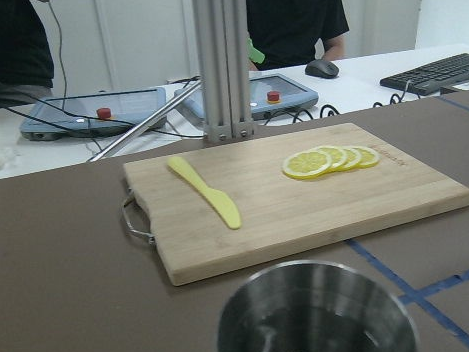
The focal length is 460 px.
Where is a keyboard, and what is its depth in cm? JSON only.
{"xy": [424, 80], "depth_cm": 121.4}
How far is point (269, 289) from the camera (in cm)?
19.0
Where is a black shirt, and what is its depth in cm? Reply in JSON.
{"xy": [293, 15], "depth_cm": 173.2}
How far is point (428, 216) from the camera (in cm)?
48.1
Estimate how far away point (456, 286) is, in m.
0.390
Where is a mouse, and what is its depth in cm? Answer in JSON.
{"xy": [320, 68], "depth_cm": 132.9}
